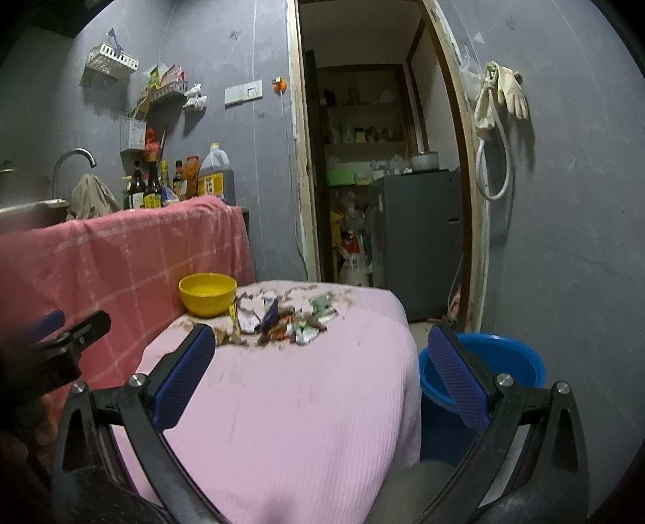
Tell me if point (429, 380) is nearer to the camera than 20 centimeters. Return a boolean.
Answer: False
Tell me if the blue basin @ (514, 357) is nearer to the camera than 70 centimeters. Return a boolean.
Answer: True
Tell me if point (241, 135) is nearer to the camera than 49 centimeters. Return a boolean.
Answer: False
